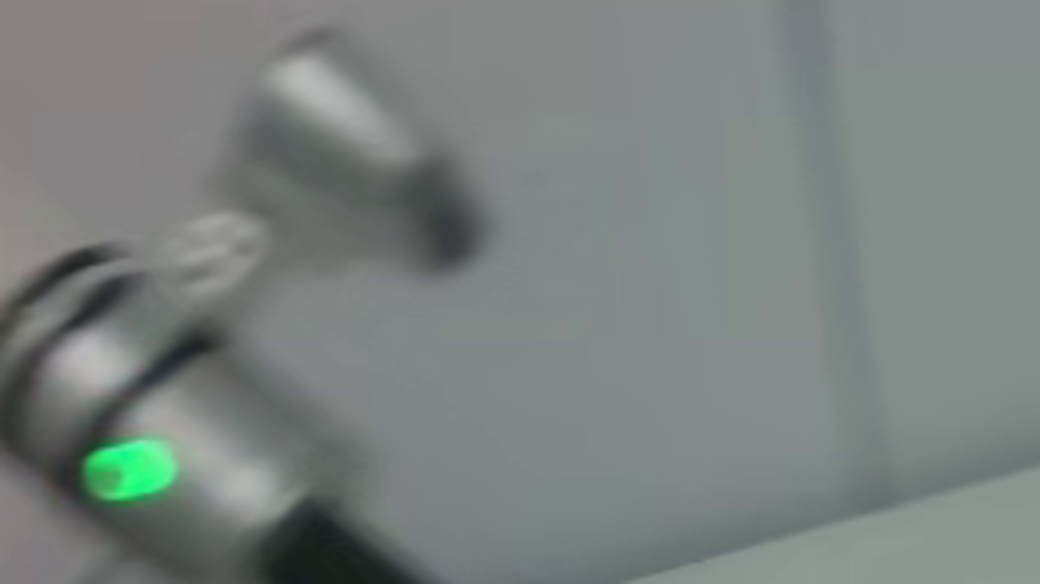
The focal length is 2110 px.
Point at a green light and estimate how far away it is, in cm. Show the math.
Pixel: (134, 466)
Edges: (82, 470), (180, 470)
Span in the image = 180 − 82 = 98 px
True span ≈ 2.3 cm
Distance = focal length × true span / span in the image = 2110 × 2.3 / 98 = 49.5 cm
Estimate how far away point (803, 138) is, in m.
0.844
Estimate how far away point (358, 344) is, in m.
0.818
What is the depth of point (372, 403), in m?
0.827
